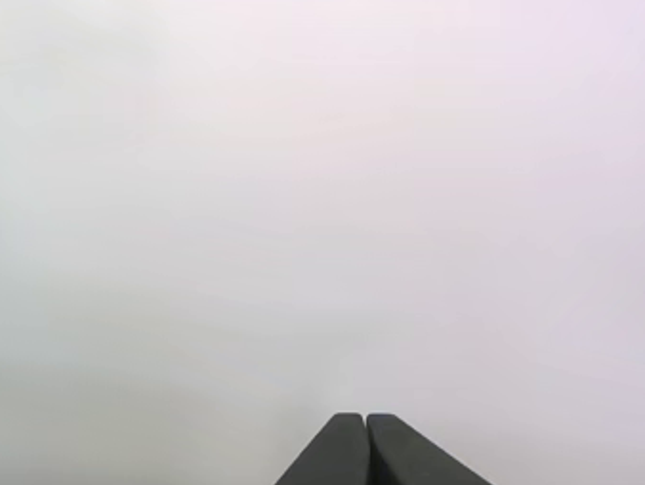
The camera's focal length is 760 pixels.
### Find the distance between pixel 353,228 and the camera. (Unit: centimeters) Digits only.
63.4

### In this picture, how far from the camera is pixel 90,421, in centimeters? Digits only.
71.0

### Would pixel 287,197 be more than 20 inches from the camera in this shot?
yes

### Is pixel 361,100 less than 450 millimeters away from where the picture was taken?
no

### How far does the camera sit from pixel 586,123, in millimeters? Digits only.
597

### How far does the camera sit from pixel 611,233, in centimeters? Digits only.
62.7

